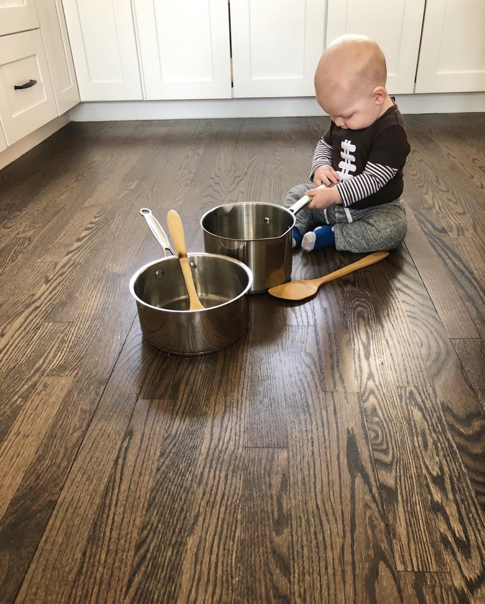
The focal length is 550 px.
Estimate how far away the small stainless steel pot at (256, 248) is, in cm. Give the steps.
Opposite edges: (199, 223), (294, 222)
True size across the line of sight ≈ 19.5 cm
Size in the image = √((294 - 199)² + (223 - 222)²) = 95 px
Depth = focal length · true size / size in the image = 550 · 19.5 / 95 = 112.9 cm
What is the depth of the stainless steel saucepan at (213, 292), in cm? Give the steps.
Opposite edges: (129, 286), (251, 286)
True size across the line of sight ≈ 21.5 cm
Size in the image = 251 - 129 = 122 px
Depth = focal length · true size / size in the image = 550 · 21.5 / 122 = 96.9 cm
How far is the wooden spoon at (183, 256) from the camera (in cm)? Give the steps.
Opposite edges: (170, 210), (196, 310)
True size across the line of sight ≈ 18.5 cm
Size in the image = √((196 - 170)² + (310 - 210)²) = 103 px
Depth = focal length · true size / size in the image = 550 · 18.5 / 103 = 98.8 cm
